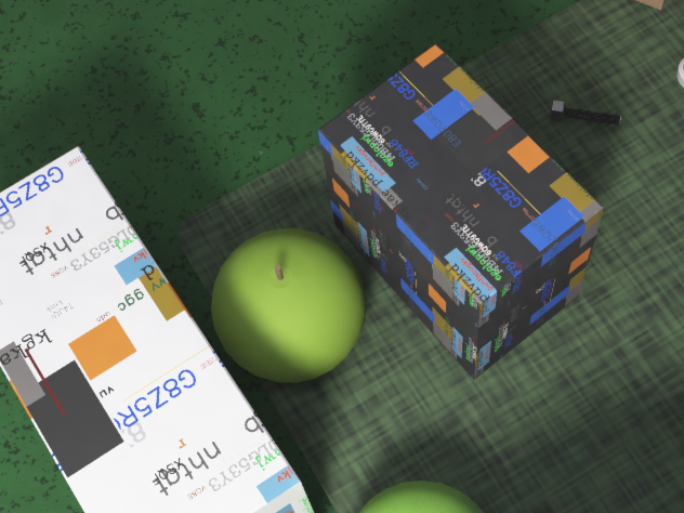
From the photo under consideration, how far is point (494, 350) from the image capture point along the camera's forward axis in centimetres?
52.5

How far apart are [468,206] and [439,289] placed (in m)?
0.04

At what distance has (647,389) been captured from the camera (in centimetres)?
53.6

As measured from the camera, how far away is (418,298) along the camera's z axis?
20.97 inches

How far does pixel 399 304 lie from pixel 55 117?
0.20 meters

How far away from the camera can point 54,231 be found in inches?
18.74

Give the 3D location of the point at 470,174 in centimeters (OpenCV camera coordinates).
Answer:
(5.0, -3.2, 48.1)

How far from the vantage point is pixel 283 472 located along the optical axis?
43.1 cm

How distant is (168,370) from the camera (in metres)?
0.45

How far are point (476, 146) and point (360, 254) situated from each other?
0.343 ft

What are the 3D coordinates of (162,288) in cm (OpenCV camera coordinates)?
(-6.7, 1.2, 46.3)

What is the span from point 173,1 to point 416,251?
0.23m

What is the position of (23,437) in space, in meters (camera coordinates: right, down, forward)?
(-0.142, 0.081, 0.549)

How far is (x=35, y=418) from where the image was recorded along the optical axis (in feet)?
1.46

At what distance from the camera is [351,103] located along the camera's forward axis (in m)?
0.61

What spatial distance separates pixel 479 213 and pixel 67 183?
0.528 feet

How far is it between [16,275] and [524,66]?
0.27 meters

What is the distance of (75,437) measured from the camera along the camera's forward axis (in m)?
0.44
